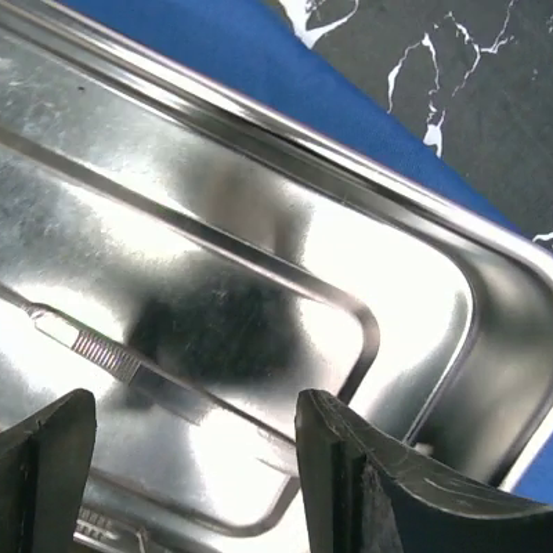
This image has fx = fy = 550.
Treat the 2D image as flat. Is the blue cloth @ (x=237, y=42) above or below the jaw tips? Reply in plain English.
In the 2D image, the blue cloth @ (x=237, y=42) is above the jaw tips.
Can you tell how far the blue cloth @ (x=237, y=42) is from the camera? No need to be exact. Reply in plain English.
Around 15cm.
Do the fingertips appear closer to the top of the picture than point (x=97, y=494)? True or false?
True.
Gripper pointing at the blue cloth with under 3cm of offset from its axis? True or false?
False
